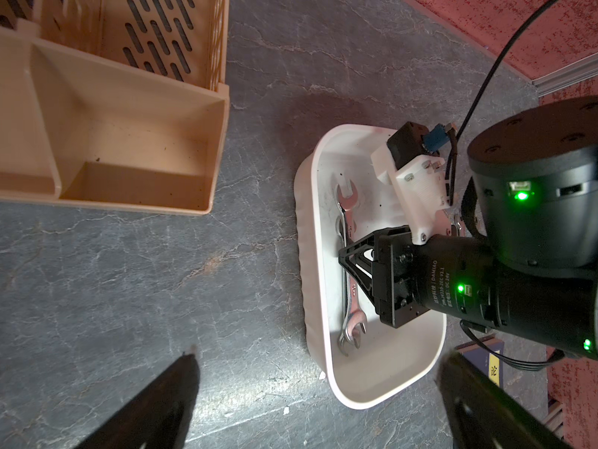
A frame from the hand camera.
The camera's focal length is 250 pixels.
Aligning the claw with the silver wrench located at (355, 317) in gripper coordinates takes 4 cm right and 15 cm down.
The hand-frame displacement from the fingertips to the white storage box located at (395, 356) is 9 cm right, 17 cm down and 13 cm forward.
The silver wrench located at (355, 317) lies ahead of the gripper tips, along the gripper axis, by 16 cm.
